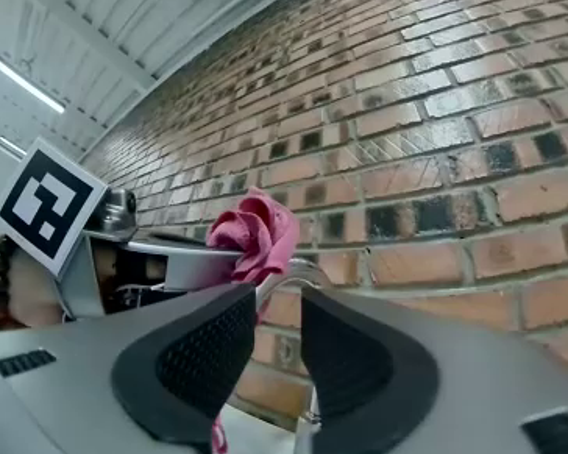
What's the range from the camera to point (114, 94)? 82.0 in
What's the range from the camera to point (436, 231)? 10.8 in
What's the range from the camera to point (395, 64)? 14.9 in
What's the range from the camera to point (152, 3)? 47.2 in
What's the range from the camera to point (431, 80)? 12.9 in
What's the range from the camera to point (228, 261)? 7.3 in
